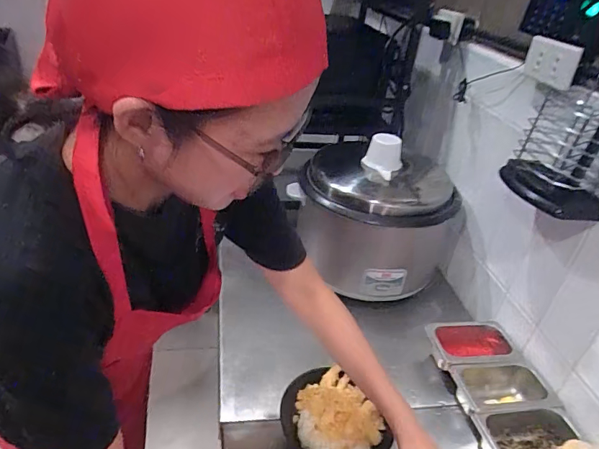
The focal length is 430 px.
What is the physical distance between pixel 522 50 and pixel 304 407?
0.768 metres

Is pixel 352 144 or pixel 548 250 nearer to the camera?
pixel 548 250

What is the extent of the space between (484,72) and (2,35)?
223.2 centimetres

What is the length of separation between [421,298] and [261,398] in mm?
486

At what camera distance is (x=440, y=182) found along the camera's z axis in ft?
3.531

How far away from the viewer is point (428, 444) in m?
0.591

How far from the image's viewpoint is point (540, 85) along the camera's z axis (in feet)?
2.530

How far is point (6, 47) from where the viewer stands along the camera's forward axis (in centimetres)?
208.3

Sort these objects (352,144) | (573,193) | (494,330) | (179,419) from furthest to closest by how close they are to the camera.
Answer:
(179,419), (352,144), (494,330), (573,193)

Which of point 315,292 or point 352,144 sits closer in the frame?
point 315,292

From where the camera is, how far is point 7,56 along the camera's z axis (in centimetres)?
205.1

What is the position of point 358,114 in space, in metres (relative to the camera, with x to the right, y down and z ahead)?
(0.165, -0.309, 1.216)

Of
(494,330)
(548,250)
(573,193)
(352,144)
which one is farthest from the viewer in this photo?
(352,144)

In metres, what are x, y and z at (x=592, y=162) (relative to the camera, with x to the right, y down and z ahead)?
(0.449, -0.095, 0.669)

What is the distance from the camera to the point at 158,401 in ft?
6.734

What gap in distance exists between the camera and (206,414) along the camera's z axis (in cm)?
200.2

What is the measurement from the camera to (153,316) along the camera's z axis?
1.688 feet

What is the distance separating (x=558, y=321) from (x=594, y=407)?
0.148 meters

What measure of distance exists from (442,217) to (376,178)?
0.552 ft

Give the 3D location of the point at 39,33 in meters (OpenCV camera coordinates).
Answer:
(-1.234, -0.909, 2.043)

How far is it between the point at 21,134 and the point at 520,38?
203.3cm

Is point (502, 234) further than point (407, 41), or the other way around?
point (407, 41)

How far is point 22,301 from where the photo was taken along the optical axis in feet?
6.606
